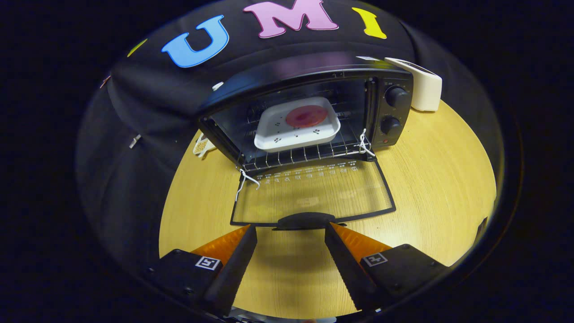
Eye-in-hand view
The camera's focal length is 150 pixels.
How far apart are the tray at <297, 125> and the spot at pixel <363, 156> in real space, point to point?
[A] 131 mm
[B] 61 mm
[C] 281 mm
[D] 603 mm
A
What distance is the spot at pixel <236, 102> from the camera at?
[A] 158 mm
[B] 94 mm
A
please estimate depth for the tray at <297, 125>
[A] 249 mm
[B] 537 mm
A
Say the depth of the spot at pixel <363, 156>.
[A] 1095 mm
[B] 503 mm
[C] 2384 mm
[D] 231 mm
D
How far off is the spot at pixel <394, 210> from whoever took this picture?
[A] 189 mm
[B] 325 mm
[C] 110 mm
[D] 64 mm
A
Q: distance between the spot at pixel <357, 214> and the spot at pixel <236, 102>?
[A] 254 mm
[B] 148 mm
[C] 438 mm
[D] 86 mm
A
